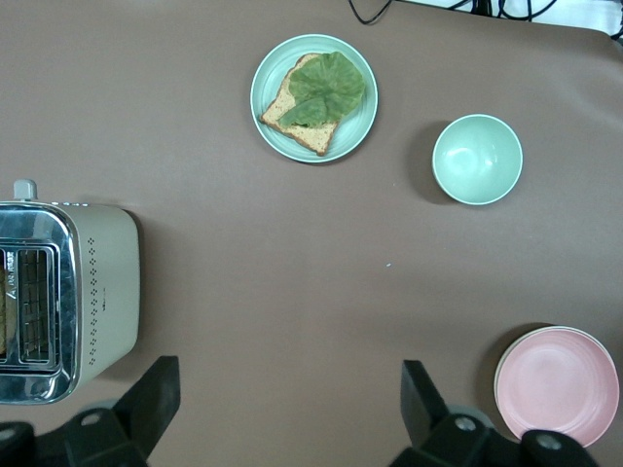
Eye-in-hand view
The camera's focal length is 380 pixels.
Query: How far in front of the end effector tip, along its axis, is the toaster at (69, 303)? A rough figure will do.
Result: around 288 mm
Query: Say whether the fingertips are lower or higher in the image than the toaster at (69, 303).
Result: lower
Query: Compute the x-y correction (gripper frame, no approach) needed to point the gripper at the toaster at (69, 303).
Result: 288 mm to the left and 43 mm down
